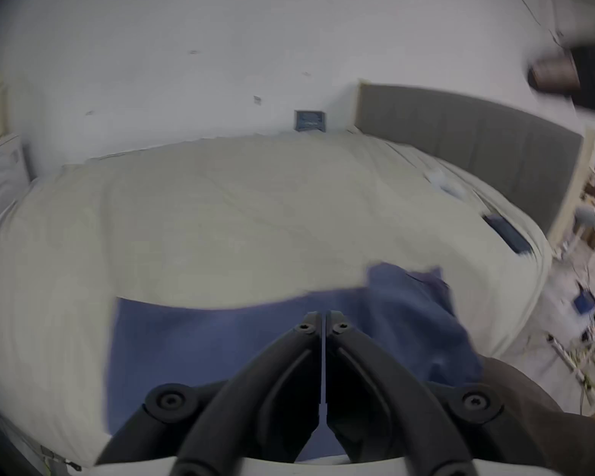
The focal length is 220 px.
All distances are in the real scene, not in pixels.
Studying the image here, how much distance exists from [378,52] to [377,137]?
67.4 centimetres

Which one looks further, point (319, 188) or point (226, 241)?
point (319, 188)

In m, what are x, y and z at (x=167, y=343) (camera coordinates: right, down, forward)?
(-0.135, 0.111, 0.184)

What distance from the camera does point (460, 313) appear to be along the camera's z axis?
0.768ft

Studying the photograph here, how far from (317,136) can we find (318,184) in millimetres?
593

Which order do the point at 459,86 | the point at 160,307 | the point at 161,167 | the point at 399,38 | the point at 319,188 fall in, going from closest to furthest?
the point at 160,307 < the point at 319,188 < the point at 161,167 < the point at 399,38 < the point at 459,86

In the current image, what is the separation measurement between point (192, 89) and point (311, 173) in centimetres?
87.4

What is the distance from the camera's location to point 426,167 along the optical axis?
61.6cm

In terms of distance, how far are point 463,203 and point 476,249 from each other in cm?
20.2

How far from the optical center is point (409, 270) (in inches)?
11.74

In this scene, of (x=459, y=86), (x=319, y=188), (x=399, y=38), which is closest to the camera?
(x=319, y=188)

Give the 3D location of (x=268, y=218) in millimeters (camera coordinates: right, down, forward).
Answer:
(-52, -35, 388)

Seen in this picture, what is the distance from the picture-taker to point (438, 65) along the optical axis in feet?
3.525

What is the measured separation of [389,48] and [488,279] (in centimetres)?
150.3

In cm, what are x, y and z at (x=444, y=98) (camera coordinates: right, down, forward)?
(51.9, -49.5, 54.3)

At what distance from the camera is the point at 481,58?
3.427ft

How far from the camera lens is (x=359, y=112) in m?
1.072

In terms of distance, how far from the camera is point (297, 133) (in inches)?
41.76

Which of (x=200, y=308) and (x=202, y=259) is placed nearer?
(x=200, y=308)

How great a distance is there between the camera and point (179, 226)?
0.353 meters

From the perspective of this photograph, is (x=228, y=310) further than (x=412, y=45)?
No

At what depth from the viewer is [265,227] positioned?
0.365 meters

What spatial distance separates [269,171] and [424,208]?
1.316 ft
